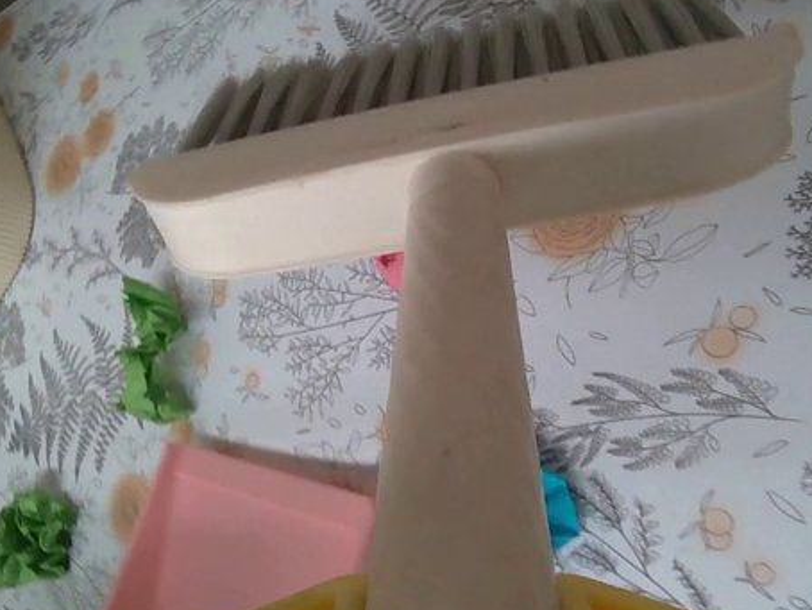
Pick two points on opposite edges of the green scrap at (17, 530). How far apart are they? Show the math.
True size: about 4.8 cm
Edge pixels: (12, 501), (28, 581)
Size in pixels = sqrt((28 - 12)^2 + (581 - 501)^2) = 82 px
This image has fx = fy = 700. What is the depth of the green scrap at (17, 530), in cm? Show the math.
Distance from the camera = focal length * true size / size in pixels = 700 * 4.8 / 82 = 41.0 cm
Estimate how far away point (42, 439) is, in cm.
43.8
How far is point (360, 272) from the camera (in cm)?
32.1
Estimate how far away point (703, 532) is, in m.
0.23
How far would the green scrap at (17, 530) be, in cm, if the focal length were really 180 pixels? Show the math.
Distance from the camera = focal length * true size / size in pixels = 180 * 4.8 / 82 = 10.5 cm
